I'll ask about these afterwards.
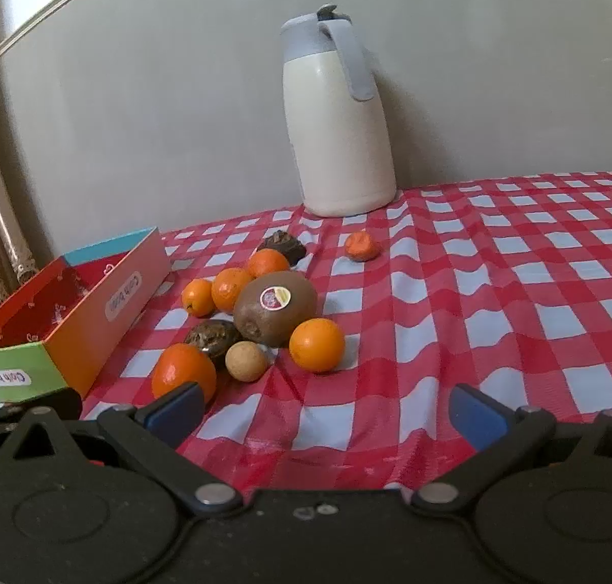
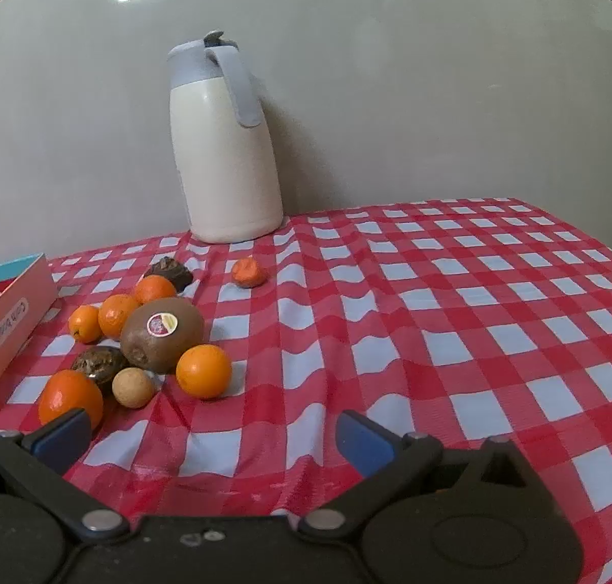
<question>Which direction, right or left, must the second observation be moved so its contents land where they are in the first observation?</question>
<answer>Right.</answer>
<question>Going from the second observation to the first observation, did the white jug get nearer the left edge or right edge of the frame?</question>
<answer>Right edge.</answer>
